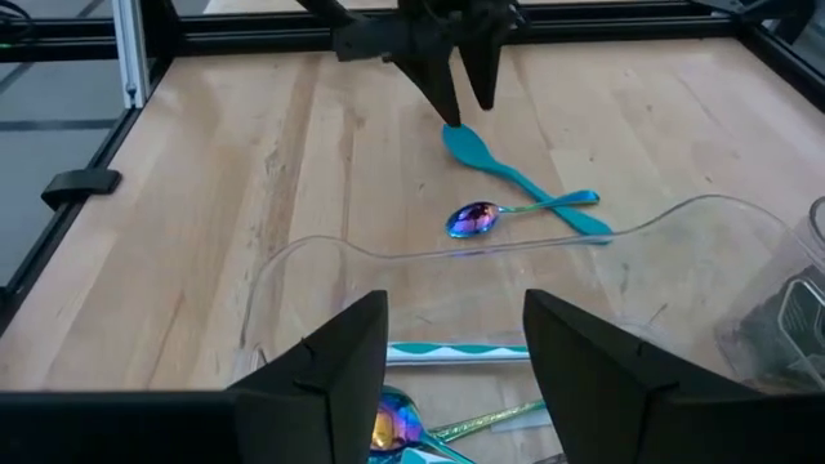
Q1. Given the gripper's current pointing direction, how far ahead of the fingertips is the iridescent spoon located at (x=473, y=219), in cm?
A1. about 22.4 centimetres

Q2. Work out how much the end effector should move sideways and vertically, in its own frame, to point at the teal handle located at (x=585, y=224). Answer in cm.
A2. right by 12.8 centimetres / down by 5.6 centimetres

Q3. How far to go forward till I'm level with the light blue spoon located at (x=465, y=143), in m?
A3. about 0.302 metres

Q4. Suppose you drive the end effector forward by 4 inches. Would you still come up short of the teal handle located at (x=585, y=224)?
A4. yes

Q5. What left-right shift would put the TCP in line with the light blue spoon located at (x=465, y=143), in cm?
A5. right by 3.7 centimetres

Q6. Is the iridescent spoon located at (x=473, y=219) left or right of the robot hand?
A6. right

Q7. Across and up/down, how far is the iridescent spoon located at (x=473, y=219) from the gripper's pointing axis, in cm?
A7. right by 3.7 centimetres / down by 5.2 centimetres

